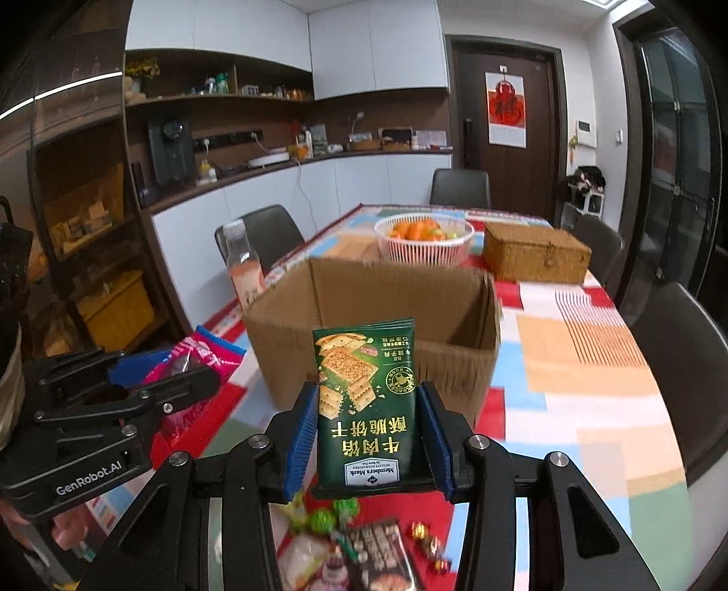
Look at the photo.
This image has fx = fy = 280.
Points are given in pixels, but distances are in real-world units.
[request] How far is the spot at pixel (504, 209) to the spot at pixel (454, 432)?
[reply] approx. 2645 millimeters
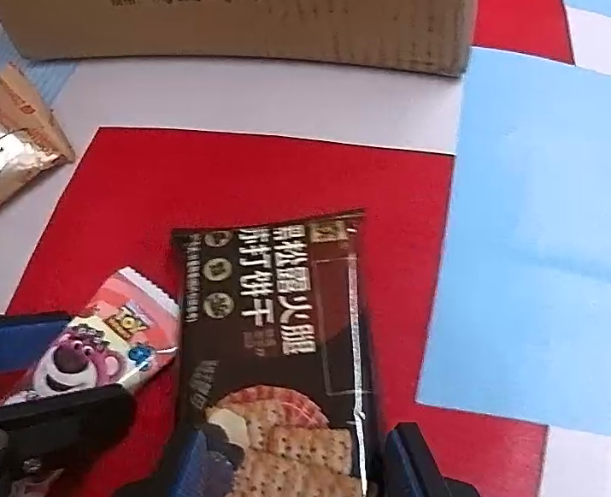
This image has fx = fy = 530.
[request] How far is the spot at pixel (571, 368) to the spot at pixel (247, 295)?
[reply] approx. 98 millimeters
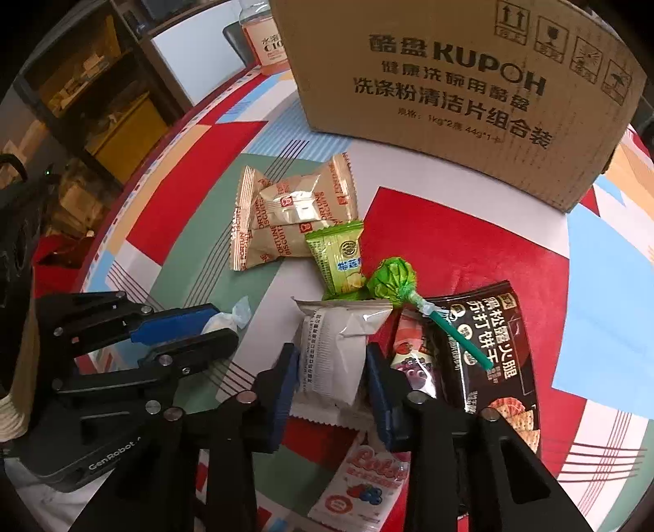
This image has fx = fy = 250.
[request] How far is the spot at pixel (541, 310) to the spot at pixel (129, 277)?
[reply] approx. 342 millimeters
